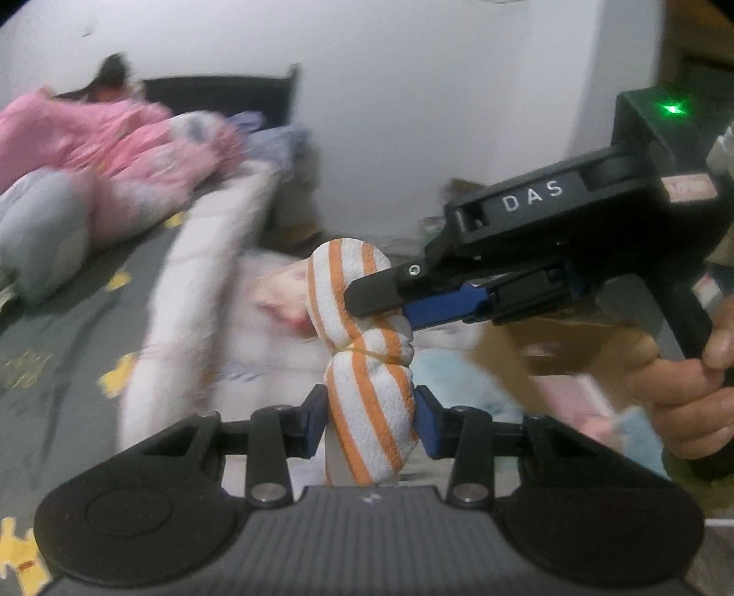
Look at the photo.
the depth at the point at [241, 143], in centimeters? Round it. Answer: about 95 centimeters
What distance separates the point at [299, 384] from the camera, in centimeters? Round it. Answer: about 42 centimeters
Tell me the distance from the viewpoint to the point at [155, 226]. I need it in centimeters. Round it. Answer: about 60 centimeters
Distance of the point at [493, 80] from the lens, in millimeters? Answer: about 1550 millimeters
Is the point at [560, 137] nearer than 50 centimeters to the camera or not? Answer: no
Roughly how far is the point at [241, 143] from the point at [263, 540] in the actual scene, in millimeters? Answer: about 1154 millimeters
